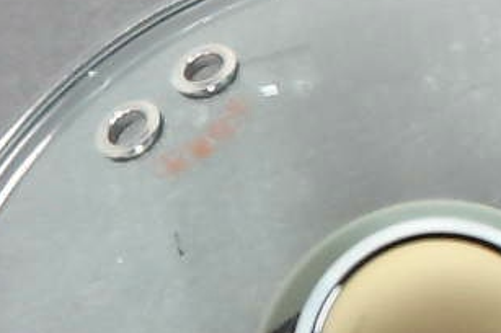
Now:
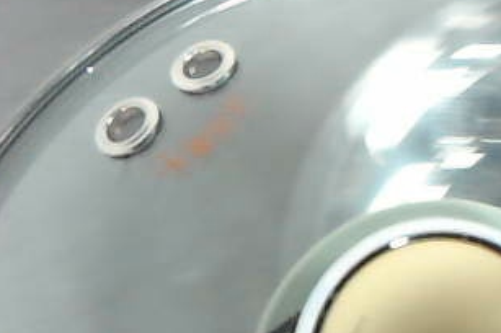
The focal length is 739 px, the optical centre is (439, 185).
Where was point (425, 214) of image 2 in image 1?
moved
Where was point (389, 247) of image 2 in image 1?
moved
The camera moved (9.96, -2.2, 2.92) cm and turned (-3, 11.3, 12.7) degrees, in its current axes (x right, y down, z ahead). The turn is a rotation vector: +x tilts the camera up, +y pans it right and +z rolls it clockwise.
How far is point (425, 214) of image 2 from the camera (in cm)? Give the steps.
In image 1: it moved, so can't triangulate
Depth: about 11.5 cm
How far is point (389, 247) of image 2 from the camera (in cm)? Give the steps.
In image 1: it moved, so can't triangulate
Depth: about 11.2 cm
